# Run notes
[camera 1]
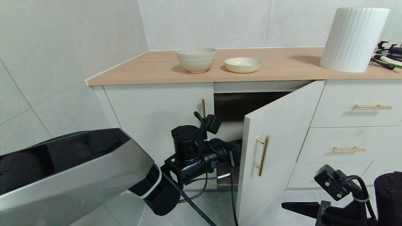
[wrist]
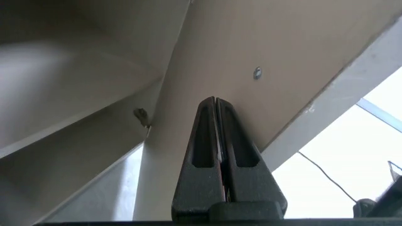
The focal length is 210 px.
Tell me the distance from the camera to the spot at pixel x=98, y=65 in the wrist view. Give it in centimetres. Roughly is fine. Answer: I'd estimate 44 cm.
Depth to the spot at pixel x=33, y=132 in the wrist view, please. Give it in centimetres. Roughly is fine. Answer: Somewhere near 29 cm.
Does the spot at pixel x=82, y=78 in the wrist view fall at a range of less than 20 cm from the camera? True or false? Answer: False.
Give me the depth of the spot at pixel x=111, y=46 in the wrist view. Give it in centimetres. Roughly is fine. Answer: Roughly 51 cm.
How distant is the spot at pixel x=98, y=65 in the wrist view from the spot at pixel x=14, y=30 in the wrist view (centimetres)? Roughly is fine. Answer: Estimated: 18 cm.
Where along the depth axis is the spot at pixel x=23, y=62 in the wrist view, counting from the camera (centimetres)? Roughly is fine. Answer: The spot at pixel x=23, y=62 in the wrist view sits about 37 cm away.
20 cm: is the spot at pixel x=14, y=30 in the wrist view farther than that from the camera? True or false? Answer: True.
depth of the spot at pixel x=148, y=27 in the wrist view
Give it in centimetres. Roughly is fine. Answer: 46 cm, roughly.
